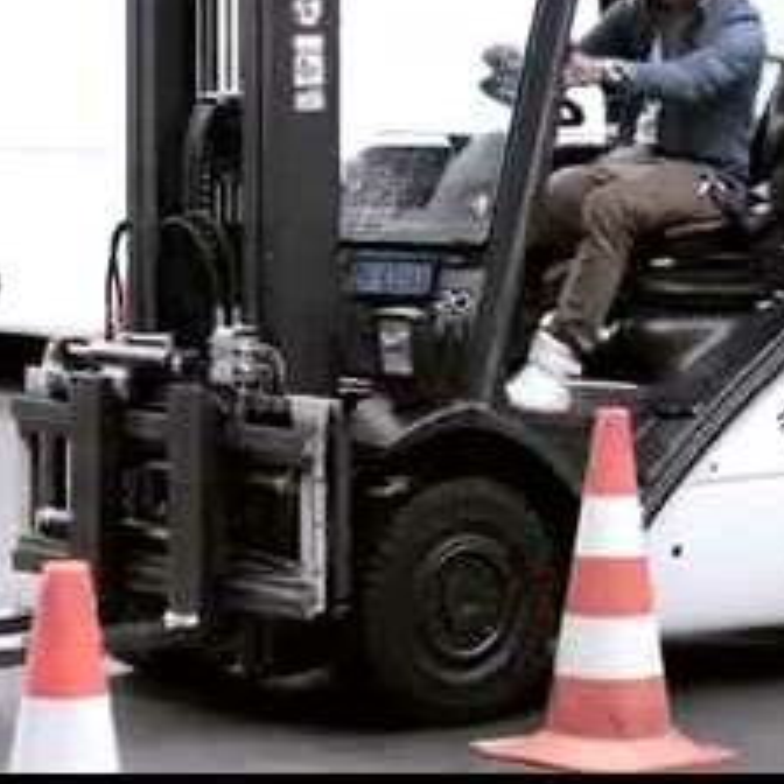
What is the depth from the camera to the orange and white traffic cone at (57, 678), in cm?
572.3
